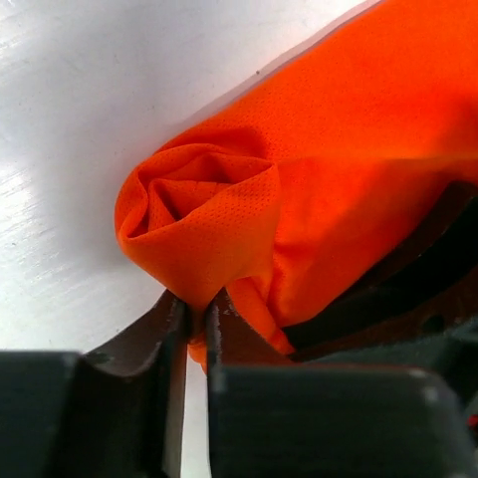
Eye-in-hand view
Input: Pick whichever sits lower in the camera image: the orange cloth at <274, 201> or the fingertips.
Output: the fingertips
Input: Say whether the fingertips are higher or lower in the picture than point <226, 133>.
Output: lower
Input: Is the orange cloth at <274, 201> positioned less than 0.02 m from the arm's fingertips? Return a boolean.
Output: false
